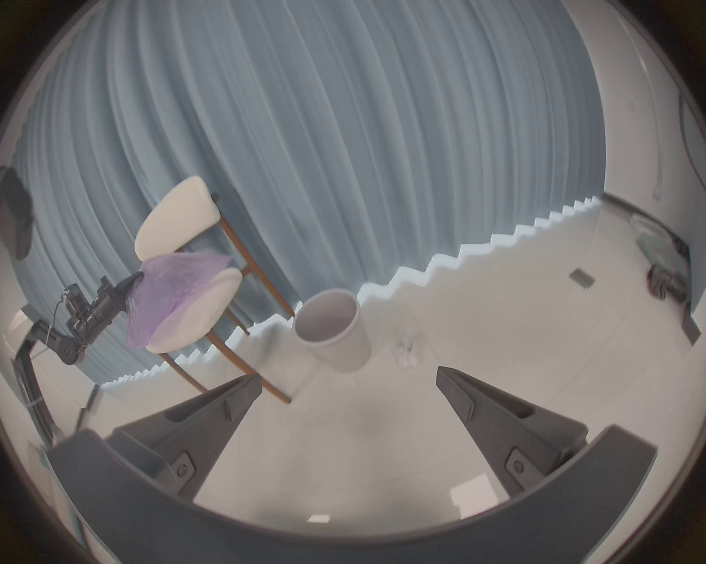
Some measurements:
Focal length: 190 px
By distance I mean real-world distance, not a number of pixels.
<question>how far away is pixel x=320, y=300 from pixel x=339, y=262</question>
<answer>19.4 cm</answer>
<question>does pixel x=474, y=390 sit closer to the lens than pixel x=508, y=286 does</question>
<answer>Yes</answer>
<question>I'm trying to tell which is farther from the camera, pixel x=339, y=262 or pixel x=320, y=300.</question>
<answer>Pixel x=339, y=262</answer>
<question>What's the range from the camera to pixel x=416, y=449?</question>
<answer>40.2 cm</answer>
